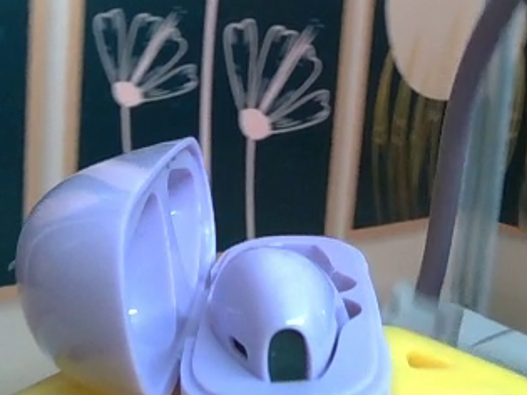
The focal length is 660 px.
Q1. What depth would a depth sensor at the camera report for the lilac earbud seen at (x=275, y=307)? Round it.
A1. Around 0.07 m.

